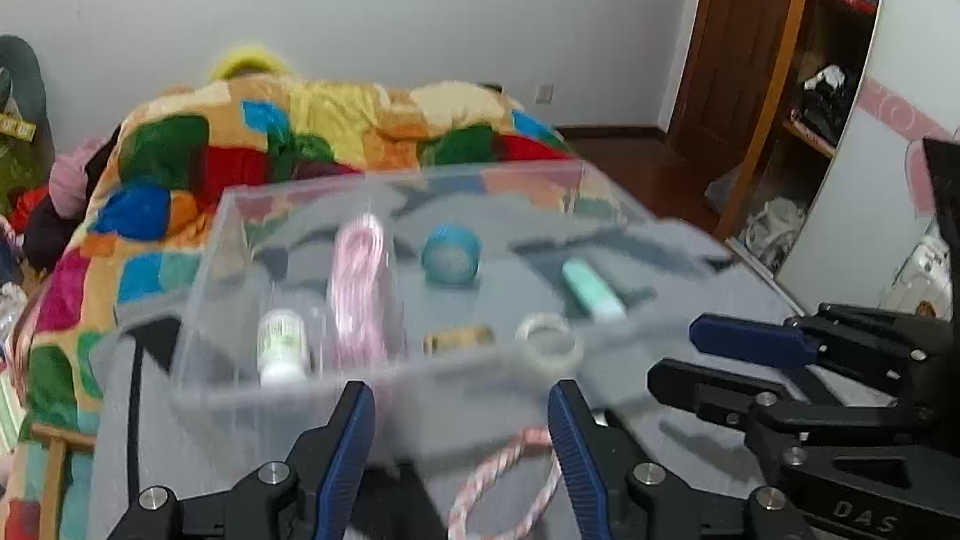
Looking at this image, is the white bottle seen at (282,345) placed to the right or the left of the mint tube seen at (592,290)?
Left.

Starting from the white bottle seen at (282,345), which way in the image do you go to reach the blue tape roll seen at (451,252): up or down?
Up.

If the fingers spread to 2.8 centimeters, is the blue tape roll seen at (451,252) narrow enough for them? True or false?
False.

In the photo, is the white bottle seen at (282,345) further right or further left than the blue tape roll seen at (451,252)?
Left.

